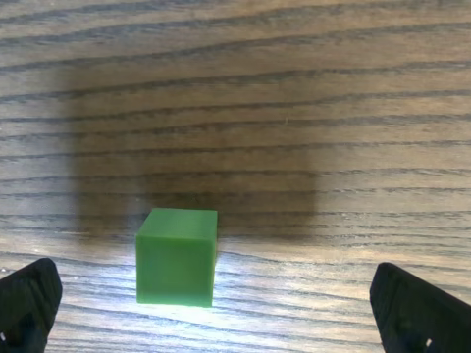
open gripper how much for the green cube?
(1) 115 millimetres
(2) 12 millimetres
(3) 26 millimetres
(4) 55 millimetres
(3)
